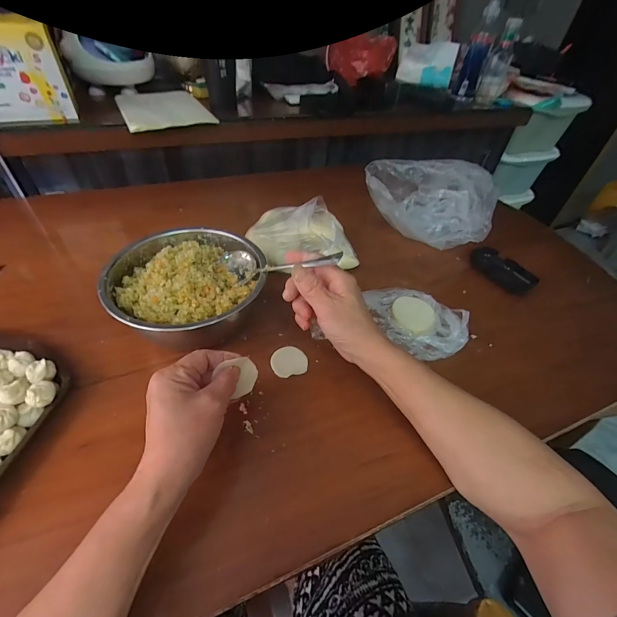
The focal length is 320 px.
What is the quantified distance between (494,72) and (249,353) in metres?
1.22

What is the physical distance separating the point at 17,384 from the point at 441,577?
1103 millimetres

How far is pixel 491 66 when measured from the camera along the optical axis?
1024mm

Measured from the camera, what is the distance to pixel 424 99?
3.134 ft

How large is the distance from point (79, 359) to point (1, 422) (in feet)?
0.30

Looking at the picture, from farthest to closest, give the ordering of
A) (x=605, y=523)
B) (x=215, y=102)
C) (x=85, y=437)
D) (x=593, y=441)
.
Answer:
1. (x=593, y=441)
2. (x=215, y=102)
3. (x=85, y=437)
4. (x=605, y=523)

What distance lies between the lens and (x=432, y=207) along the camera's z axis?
0.64 m

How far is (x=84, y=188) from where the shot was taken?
75.7cm

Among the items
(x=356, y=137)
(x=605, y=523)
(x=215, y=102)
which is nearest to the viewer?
(x=605, y=523)

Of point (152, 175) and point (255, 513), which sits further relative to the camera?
point (152, 175)

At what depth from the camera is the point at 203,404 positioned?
0.26 meters

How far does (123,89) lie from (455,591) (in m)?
1.59

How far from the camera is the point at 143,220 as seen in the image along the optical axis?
885mm

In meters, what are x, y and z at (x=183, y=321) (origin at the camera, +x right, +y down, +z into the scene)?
(-0.138, 0.014, 0.354)

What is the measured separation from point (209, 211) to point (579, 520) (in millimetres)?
990

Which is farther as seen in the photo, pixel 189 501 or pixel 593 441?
pixel 593 441

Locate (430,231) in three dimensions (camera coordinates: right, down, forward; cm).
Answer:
(23.1, -14.6, 60.9)

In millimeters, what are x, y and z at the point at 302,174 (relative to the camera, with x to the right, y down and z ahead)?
(-17, -406, 976)

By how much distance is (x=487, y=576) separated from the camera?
1.887ft

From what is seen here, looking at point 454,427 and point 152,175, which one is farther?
point 152,175

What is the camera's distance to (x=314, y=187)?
100.6cm

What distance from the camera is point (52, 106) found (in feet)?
2.13

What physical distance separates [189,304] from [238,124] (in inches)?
24.84
